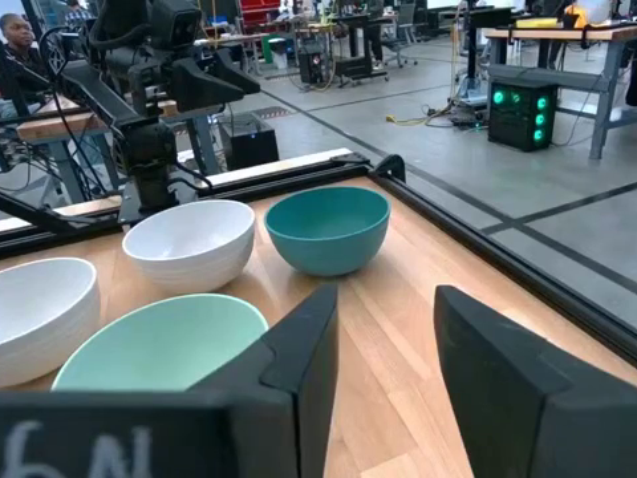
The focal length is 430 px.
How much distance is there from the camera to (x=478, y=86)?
14.195 ft

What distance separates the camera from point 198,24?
54.0 cm

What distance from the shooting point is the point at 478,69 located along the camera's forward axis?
170.22 inches

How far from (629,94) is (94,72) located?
420.6cm

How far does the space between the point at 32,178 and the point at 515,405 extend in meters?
4.023

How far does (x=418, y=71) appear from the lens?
5.996 m

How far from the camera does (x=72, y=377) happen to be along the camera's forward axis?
0.319 meters

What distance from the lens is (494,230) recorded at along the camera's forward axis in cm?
243.2

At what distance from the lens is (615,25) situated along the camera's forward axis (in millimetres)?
2807

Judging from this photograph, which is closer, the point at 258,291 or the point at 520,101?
the point at 258,291

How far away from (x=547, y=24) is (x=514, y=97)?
1.872 ft

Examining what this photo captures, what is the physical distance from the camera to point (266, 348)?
0.072 metres

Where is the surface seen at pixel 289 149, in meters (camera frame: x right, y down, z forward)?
(-0.257, -0.823, 3.945)

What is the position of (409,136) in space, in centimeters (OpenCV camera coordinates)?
(90.8, -102.3, 419.7)

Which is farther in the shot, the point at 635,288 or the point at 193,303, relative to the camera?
the point at 635,288

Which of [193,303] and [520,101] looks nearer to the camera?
[193,303]

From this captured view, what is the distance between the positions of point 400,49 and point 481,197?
4.101 m

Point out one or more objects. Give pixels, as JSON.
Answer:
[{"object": "person", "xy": [15, 33]}]
